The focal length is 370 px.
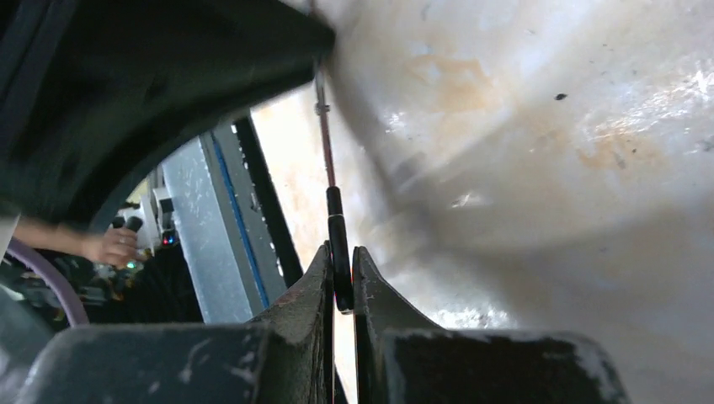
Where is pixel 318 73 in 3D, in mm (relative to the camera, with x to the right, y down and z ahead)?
(-18, -61, 170)

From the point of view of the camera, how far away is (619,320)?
88mm

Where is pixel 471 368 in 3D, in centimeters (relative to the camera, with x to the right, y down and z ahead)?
(1.0, 1.4, 3.2)

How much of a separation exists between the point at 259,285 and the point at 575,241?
0.298 m

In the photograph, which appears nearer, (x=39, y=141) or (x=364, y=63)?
(x=39, y=141)

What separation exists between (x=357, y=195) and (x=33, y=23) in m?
0.124

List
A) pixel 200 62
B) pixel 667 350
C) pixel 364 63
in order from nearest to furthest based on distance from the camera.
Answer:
pixel 667 350, pixel 200 62, pixel 364 63

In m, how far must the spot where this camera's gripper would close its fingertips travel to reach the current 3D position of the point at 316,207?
0.072

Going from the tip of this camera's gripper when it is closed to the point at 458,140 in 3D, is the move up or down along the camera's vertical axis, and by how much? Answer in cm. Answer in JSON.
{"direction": "up", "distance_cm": 4.1}

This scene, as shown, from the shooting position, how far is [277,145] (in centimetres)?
24.4

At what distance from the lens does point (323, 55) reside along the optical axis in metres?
0.161

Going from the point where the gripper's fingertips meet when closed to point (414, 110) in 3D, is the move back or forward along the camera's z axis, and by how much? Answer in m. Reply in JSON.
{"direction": "back", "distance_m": 0.018}

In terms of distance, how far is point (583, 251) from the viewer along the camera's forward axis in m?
0.092

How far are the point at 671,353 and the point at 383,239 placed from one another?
10.4 centimetres

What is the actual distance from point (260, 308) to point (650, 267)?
32.5cm

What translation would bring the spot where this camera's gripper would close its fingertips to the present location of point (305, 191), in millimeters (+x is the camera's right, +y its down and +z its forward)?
(-28, -28, 75)

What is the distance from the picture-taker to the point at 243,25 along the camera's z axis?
0.444ft

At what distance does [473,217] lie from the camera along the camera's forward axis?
119 millimetres

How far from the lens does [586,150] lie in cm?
8.6

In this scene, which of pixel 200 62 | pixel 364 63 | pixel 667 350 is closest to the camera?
pixel 667 350

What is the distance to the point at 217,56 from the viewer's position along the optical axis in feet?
0.411

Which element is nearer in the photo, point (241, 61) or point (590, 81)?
point (590, 81)

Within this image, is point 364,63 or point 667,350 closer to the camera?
point 667,350

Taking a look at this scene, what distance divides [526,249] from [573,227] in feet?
0.053

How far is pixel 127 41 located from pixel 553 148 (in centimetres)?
12.8

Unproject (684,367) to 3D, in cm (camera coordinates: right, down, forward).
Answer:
(7.2, 3.6, 7.9)

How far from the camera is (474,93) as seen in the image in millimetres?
109
